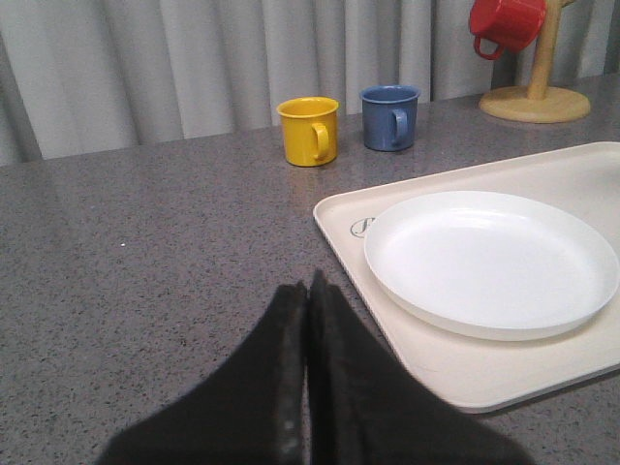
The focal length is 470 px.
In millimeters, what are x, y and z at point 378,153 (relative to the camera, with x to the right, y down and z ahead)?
(89, -76, 626)

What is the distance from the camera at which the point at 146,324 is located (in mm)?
359

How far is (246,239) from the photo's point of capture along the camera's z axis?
455 mm

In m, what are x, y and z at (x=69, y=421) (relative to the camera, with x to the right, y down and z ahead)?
(-0.145, 0.127, 0.288)

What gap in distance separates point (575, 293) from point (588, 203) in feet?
0.521

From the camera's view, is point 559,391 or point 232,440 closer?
point 232,440

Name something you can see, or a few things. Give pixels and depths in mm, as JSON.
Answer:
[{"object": "bench", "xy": [145, 272], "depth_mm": 419}]

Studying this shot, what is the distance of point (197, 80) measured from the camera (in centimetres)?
68.9

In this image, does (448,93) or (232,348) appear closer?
(232,348)

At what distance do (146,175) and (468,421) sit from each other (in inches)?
23.47

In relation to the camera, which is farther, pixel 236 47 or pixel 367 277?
pixel 236 47

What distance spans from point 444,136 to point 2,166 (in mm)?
622

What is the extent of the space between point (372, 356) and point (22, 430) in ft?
0.953

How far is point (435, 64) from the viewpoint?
79.8cm

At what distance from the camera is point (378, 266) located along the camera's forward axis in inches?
15.32

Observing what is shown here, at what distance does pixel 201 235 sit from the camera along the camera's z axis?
0.468 metres

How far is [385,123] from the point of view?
0.607m

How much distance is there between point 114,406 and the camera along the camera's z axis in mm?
295
